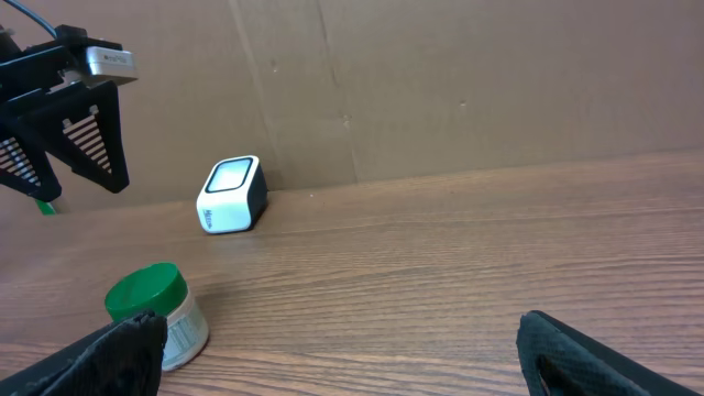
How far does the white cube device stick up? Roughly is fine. 9 cm
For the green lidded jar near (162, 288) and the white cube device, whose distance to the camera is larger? the white cube device
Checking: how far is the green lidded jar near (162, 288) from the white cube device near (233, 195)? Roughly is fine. 26 cm
